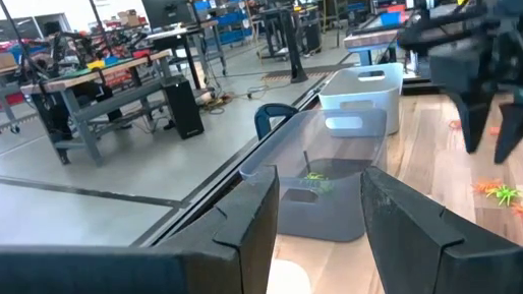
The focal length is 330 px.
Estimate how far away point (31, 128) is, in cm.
464.4
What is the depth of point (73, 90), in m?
2.986
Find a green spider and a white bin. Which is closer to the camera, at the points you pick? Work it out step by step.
Green spider: pixel (505, 193), depth ~ 36.7 cm
White bin: pixel (350, 96), depth ~ 54.5 cm
Comparison: 36.7 < 54.5
Closer to the camera: green spider
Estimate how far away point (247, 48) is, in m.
5.664
